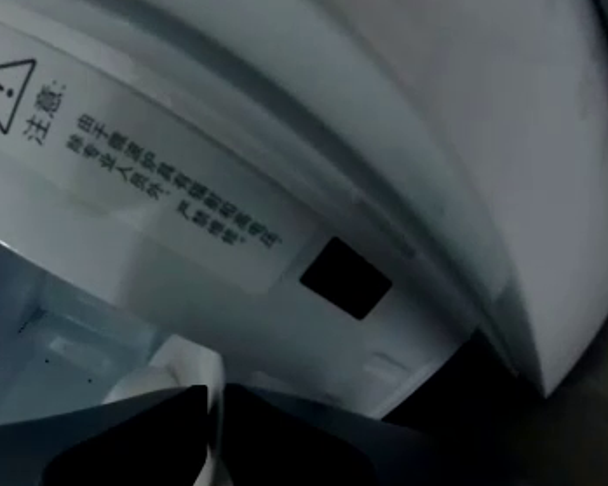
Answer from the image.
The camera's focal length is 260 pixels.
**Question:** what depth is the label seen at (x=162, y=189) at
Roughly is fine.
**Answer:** Approx. 4 centimetres

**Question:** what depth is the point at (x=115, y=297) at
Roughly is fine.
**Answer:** Approx. 4 centimetres

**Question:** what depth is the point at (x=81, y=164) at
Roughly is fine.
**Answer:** Approx. 3 centimetres

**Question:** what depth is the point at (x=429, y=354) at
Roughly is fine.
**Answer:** Approx. 9 centimetres

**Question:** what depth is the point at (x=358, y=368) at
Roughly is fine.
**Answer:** Approx. 8 centimetres

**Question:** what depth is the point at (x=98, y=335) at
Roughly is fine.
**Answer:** Approx. 29 centimetres

